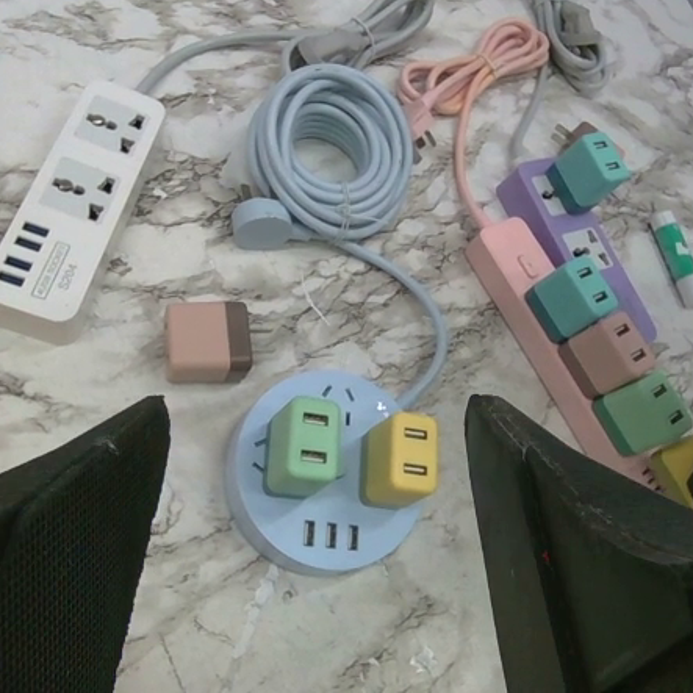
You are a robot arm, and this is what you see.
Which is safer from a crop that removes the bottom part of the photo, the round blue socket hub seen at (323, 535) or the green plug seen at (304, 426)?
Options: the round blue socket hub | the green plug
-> the green plug
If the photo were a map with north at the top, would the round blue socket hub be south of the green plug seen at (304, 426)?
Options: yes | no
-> yes
